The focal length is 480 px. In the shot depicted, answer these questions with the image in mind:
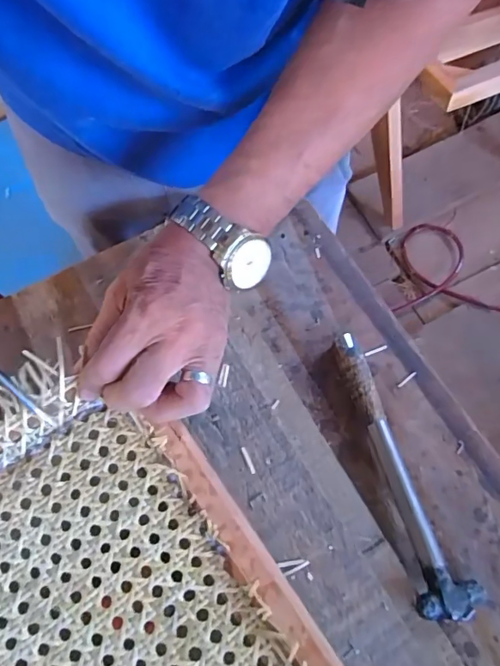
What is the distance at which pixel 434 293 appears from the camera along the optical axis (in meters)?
1.326

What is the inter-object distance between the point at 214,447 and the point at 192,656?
0.425 feet

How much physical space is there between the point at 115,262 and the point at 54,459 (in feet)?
0.823

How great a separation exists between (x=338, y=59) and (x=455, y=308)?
1113 millimetres

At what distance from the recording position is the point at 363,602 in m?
0.321

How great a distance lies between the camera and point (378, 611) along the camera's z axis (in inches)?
12.56

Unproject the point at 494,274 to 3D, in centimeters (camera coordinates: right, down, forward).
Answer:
(67.1, -16.2, 132.4)

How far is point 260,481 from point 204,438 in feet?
0.173

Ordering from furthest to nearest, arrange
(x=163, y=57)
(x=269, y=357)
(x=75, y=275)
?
(x=75, y=275)
(x=269, y=357)
(x=163, y=57)

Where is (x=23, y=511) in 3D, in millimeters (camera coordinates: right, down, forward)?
(-146, 115, 310)

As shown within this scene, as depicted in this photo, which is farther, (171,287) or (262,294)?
(262,294)

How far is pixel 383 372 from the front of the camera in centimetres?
45.7

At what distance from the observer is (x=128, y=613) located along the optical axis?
287 mm

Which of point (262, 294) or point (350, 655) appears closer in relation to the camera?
point (350, 655)

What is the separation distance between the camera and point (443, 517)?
0.410 metres

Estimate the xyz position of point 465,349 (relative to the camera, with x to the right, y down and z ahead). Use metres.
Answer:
(0.565, 0.044, 1.266)

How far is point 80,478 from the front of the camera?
32.0 centimetres

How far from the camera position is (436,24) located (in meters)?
0.292

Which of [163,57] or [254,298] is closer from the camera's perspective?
[163,57]

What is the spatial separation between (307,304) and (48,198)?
1.131 feet

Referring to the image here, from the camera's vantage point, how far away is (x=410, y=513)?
0.391 metres

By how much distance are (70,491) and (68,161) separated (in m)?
0.368

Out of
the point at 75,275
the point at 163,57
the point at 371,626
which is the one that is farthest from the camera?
the point at 75,275
